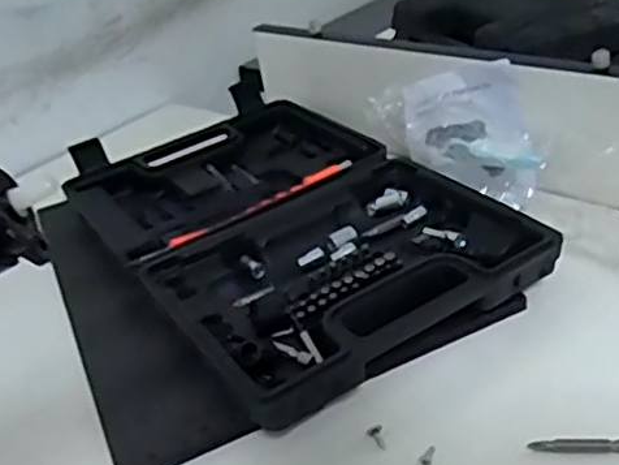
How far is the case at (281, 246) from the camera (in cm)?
51.3
